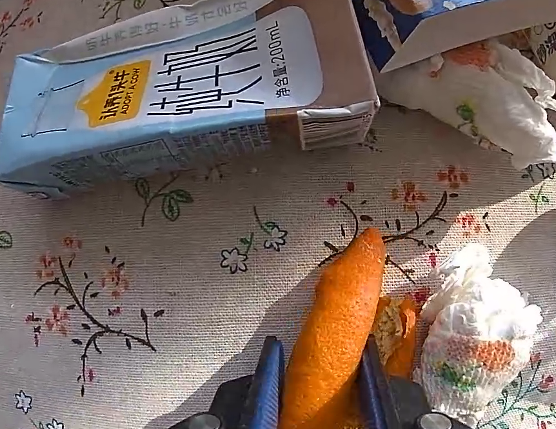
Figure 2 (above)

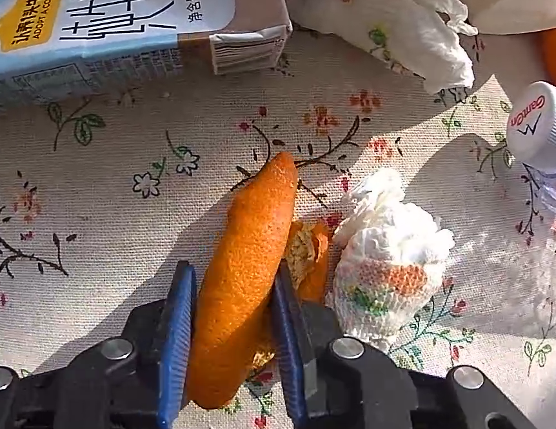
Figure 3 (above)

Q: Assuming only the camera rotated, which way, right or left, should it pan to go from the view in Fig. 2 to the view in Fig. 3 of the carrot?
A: right
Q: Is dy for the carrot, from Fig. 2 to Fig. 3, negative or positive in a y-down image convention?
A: negative
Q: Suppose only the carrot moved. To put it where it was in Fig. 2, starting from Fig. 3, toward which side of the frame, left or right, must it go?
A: right
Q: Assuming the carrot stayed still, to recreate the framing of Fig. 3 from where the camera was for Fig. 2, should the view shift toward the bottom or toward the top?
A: toward the bottom
